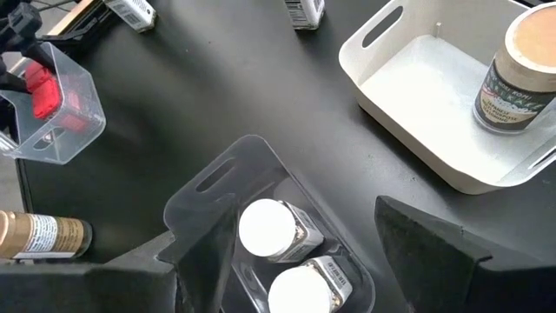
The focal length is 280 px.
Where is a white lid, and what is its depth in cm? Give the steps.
Location: (300, 294)
Edges: (270, 289), (329, 289)
Size in the image = 329 - 270 = 59 px
Real size ≈ 4.3 cm
Distance = focal length × real size / size in the image = 280 × 4.3 / 59 = 20.4 cm
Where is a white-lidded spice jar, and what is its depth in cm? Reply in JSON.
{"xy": [281, 235], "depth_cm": 21.6}
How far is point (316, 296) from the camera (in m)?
0.19
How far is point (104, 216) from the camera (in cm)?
43.6
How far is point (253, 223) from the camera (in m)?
0.23
